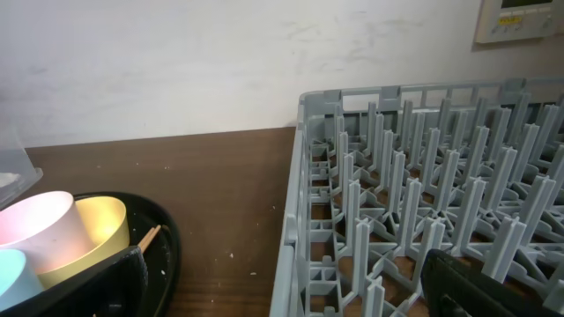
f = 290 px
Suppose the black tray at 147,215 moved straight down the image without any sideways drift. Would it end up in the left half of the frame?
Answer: Yes.
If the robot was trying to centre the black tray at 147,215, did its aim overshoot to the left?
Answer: No.
